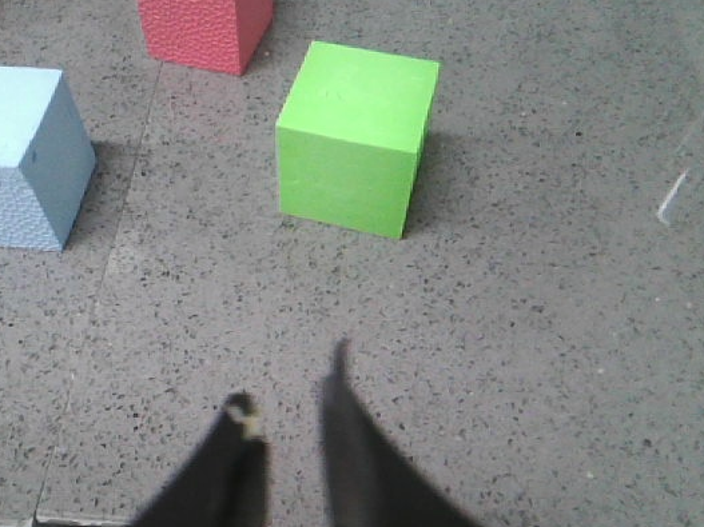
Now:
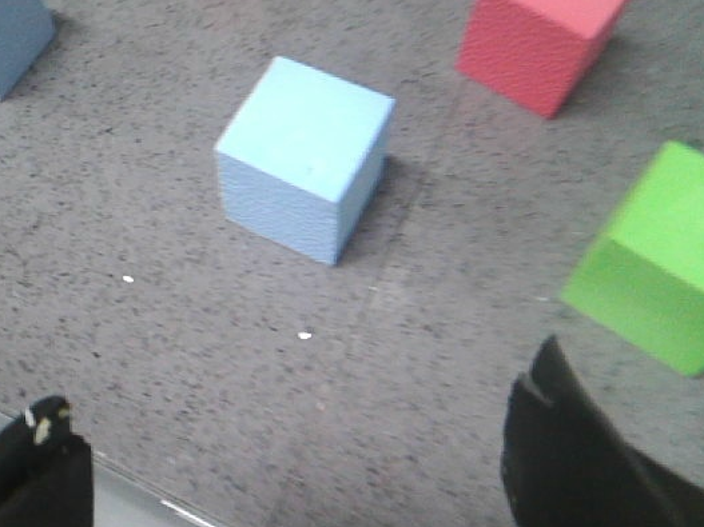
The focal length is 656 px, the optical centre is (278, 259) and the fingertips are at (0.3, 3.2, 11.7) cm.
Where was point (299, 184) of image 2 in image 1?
out of view
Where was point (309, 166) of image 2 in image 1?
out of view
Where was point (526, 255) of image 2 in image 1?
[245, 187]
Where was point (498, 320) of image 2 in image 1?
[230, 247]
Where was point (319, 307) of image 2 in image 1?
[56, 290]
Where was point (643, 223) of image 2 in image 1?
[301, 107]
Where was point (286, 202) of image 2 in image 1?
out of view
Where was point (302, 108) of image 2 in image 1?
out of view
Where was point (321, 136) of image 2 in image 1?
out of view
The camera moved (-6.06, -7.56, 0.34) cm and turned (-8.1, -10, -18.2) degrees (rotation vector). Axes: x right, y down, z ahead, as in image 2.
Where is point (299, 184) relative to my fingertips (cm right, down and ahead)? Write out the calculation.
Same point in image 1: out of view, so can't triangulate
Estimated depth ~ 27.3 cm
Right of the camera = (x - centre x) * depth / focal length = (299 - 278) * 27.3 / 656 = 0.9 cm
Down from the camera = (y - centre y) * depth / focal length = (184 - 259) * 27.3 / 656 = -3.1 cm
Offset = (right, down, depth) - fingertips = (0.9, -3.1, 27.3) - (0.3, 3.2, 11.7) = (0.6, -6.3, 15.6) cm
Between the fingers? no
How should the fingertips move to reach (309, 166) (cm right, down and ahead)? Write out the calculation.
Same point in image 1: out of view, so can't triangulate
Estimated depth ~ 27.7 cm
Right of the camera = (x - centre x) * depth / focal length = (309 - 278) * 27.7 / 656 = 1.3 cm
Down from the camera = (y - centre y) * depth / focal length = (166 - 259) * 27.7 / 656 = -3.9 cm
Offset = (right, down, depth) - fingertips = (1.3, -3.9, 27.7) - (0.3, 3.2, 11.7) = (1.0, -7.1, 16.0) cm
Between the fingers? no
